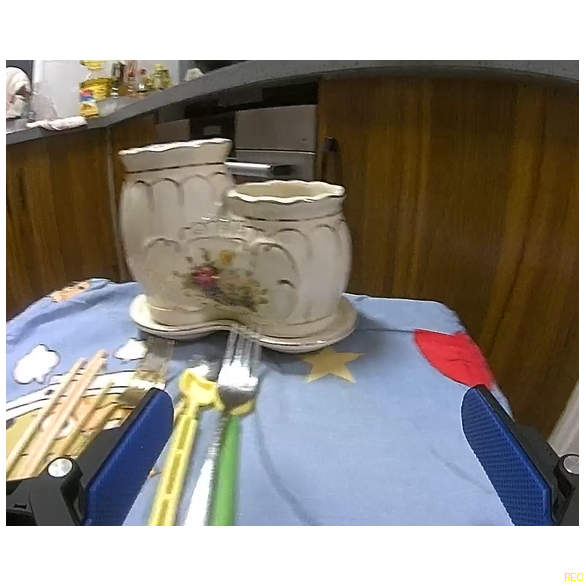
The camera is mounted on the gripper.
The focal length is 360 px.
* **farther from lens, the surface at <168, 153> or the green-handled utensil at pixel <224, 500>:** the surface at <168, 153>
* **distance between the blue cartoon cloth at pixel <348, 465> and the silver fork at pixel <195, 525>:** 0.083 metres
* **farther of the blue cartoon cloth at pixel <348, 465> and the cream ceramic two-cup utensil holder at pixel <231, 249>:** the cream ceramic two-cup utensil holder
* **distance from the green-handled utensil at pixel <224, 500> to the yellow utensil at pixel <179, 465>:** 0.033 metres
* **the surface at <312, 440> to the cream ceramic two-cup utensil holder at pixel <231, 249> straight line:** 0.126 metres
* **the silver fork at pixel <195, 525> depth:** 0.135 metres
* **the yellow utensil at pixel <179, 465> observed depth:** 0.165 metres
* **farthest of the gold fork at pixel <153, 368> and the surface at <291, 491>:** the gold fork at pixel <153, 368>
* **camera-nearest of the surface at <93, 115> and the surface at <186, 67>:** the surface at <93, 115>
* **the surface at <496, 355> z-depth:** 0.392 metres
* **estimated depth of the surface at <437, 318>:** 0.311 metres
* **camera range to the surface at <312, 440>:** 0.187 metres
